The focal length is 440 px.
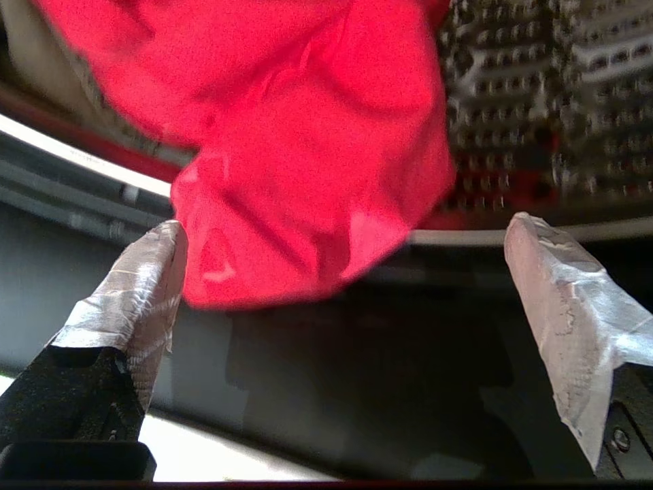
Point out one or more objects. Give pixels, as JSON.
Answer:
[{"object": "red garment", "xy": [296, 136]}]

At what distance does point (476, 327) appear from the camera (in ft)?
0.532

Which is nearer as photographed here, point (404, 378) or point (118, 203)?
point (404, 378)

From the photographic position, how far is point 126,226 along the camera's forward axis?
195 millimetres

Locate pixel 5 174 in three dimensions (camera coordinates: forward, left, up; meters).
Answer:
(0.186, 0.140, 0.031)

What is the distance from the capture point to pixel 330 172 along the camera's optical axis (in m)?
0.159

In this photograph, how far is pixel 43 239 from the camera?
7.25 inches

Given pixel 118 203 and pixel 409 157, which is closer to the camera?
pixel 409 157

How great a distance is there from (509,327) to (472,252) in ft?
0.102

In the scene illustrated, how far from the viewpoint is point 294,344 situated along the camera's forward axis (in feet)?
0.588

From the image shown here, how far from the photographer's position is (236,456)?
16.9cm

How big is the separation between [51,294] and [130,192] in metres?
0.055

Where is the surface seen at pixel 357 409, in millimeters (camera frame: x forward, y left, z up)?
(163, -11, -60)

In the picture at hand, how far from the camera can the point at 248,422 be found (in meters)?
0.172

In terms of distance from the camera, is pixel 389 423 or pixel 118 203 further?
pixel 118 203

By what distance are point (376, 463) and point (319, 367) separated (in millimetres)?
40

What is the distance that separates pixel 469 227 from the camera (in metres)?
0.177

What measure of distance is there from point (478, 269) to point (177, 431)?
134mm
